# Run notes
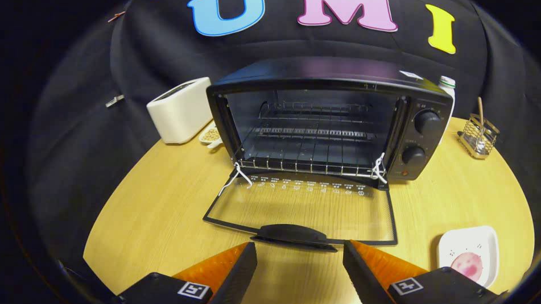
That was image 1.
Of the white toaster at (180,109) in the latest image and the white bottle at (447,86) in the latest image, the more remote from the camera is the white toaster.
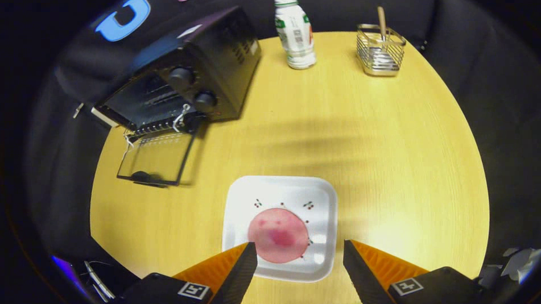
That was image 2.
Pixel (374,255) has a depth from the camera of 0.09 m.
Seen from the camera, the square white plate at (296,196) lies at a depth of 0.24 m.
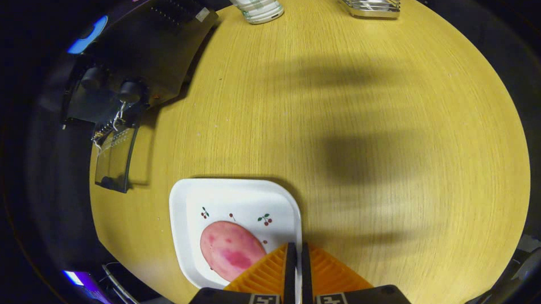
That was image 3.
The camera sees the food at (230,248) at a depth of 0.16 m.
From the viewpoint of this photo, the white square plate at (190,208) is 0.19 m away.
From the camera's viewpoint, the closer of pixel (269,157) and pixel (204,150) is pixel (269,157).
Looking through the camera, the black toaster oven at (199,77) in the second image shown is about 0.23 m away.
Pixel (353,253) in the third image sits 0.13 m from the camera.
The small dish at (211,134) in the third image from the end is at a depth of 0.47 m.
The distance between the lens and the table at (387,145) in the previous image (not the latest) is 0.23 m.
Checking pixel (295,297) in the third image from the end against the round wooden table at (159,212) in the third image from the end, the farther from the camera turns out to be the round wooden table at (159,212) in the third image from the end.
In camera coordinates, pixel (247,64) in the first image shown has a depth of 0.63 m.
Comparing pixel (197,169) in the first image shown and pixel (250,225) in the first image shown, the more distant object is pixel (197,169) in the first image shown.
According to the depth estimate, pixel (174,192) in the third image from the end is 0.34 m from the camera.
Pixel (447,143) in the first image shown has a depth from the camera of 0.32 m.
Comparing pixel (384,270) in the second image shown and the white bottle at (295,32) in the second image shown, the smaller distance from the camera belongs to pixel (384,270) in the second image shown.
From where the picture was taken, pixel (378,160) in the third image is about 0.13 m away.
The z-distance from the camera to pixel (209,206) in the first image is 0.30 m.
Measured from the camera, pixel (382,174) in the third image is 0.13 m away.
